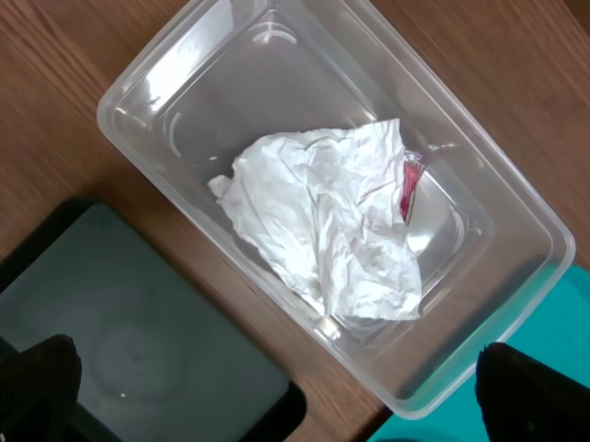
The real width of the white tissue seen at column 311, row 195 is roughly 13 cm.
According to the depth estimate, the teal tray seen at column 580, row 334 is 43 cm from the camera.
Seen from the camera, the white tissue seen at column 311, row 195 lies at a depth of 34 cm.
